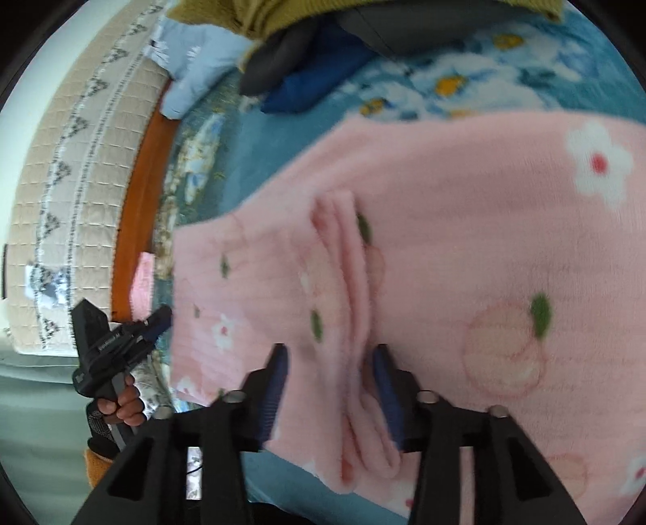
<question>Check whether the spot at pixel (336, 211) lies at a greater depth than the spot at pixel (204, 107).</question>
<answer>no</answer>
